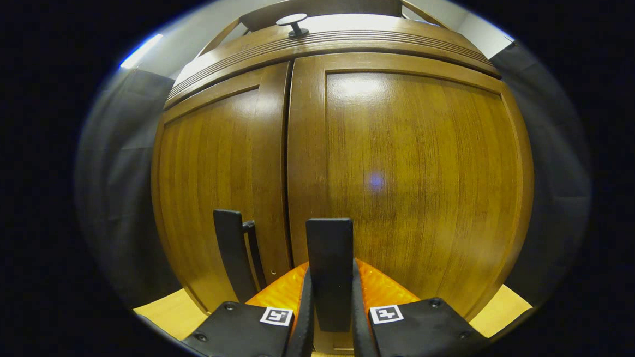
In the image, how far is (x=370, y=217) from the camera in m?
0.132

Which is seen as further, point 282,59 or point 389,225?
point 282,59

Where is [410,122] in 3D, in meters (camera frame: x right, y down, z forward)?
(0.077, -0.054, 0.125)

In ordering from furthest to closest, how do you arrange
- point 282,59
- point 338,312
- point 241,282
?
1. point 282,59
2. point 241,282
3. point 338,312

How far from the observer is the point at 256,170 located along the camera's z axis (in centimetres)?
15.9

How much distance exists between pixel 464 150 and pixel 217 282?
13.61 inches

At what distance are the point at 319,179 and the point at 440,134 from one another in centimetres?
11.4

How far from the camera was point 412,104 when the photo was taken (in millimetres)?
125

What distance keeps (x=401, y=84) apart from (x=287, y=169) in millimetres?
138

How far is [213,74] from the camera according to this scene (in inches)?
7.29

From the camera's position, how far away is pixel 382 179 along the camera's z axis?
131 millimetres

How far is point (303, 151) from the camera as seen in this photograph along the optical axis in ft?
0.477

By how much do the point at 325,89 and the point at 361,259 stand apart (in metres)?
0.177

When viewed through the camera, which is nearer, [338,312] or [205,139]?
[338,312]

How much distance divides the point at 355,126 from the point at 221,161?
0.143m

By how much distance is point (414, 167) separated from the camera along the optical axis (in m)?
0.125

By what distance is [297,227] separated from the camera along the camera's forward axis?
145 millimetres

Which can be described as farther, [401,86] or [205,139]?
[205,139]

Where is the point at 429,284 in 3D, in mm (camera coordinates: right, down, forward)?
(109, 118, 115)

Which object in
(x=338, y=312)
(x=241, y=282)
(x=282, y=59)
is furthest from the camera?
(x=282, y=59)

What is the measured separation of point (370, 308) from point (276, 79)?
0.229 m

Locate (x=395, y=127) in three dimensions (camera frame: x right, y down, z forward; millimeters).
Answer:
(64, -49, 128)

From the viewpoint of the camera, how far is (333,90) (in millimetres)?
141
